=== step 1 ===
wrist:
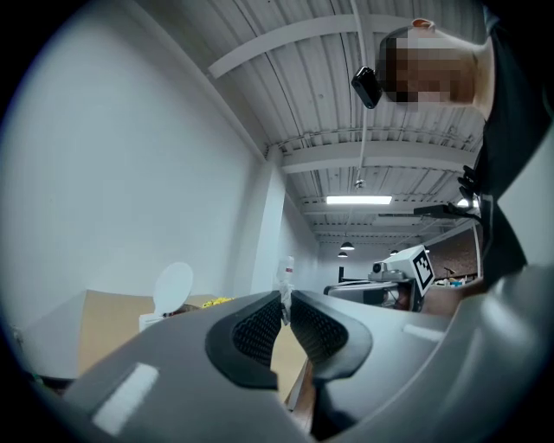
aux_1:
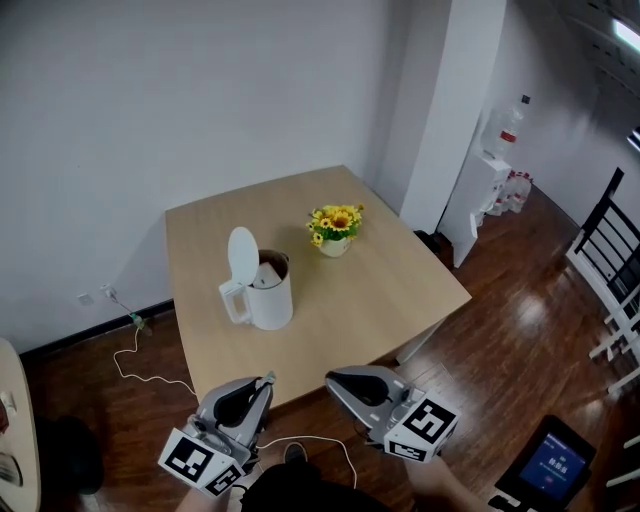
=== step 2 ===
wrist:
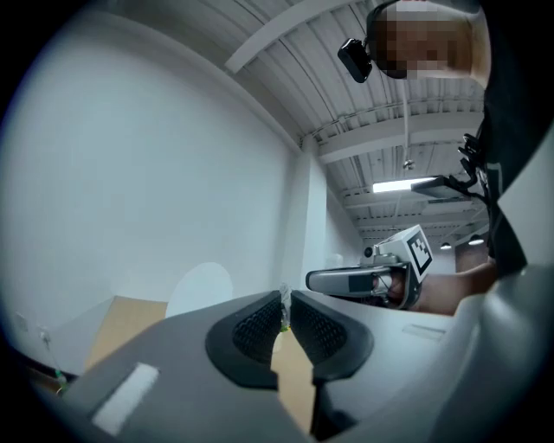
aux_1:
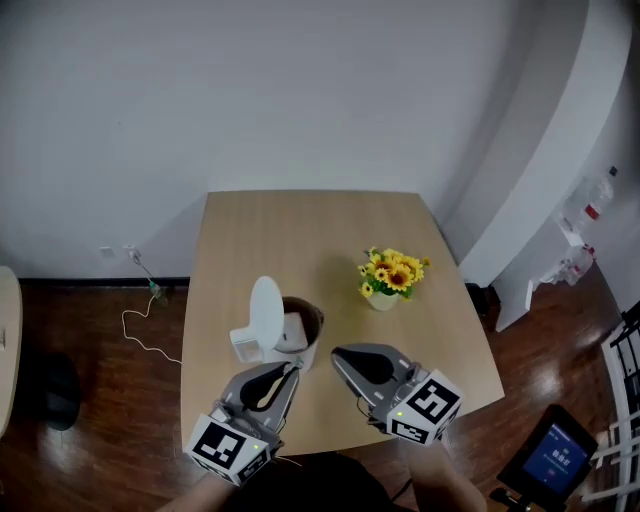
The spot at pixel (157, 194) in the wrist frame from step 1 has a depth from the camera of 68.0 cm.
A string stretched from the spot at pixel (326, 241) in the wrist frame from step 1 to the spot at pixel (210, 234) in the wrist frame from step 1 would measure 390.4 cm.
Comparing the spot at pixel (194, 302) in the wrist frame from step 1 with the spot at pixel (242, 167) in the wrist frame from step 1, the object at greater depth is the spot at pixel (242, 167) in the wrist frame from step 1.
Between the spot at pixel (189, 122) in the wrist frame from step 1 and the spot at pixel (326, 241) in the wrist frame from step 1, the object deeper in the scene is the spot at pixel (326, 241) in the wrist frame from step 1.
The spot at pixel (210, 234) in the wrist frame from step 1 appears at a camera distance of 107.8 cm.
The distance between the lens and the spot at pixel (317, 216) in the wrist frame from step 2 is 139.6 cm.
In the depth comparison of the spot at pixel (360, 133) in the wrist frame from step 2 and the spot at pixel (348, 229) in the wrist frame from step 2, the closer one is the spot at pixel (360, 133) in the wrist frame from step 2.
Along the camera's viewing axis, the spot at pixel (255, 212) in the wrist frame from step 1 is 146.3 cm out.
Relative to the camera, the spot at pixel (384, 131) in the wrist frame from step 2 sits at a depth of 104.5 cm.
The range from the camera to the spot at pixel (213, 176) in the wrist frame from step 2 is 82.2 cm.
